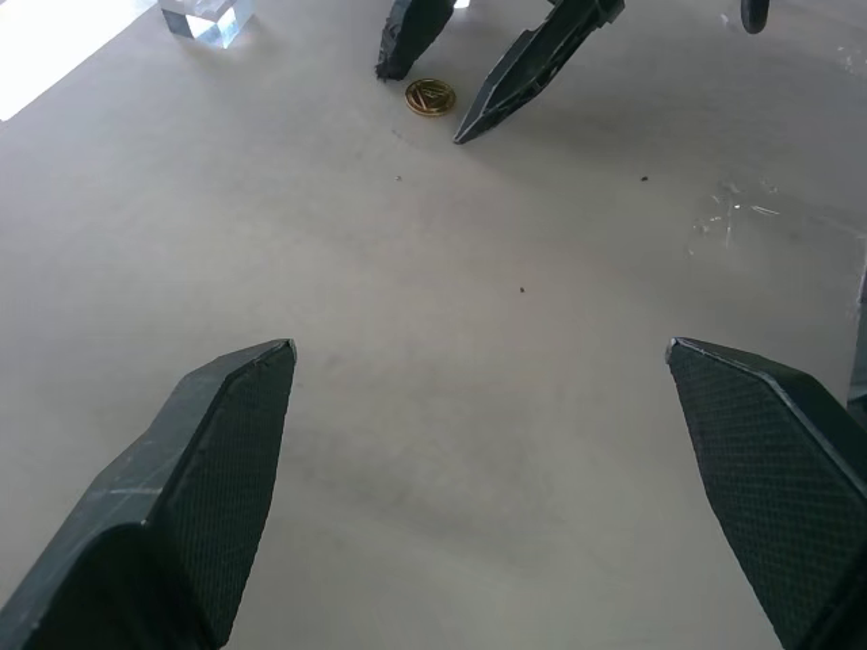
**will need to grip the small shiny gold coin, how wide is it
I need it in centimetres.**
2.2 cm

